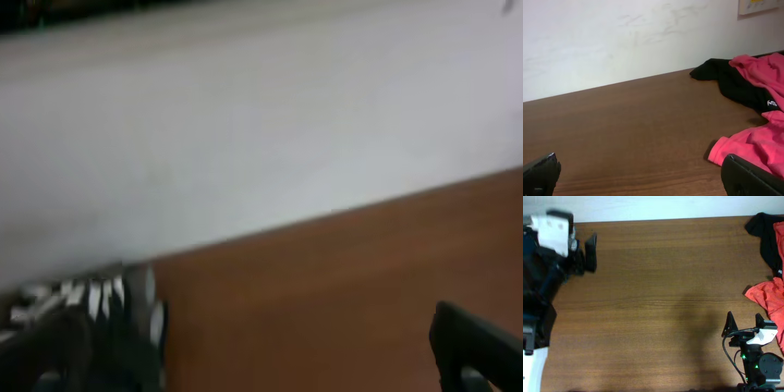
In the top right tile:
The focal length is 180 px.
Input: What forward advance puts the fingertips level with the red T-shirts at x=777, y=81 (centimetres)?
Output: Close to 29.2 cm.
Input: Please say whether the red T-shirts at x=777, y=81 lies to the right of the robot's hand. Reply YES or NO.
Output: YES.
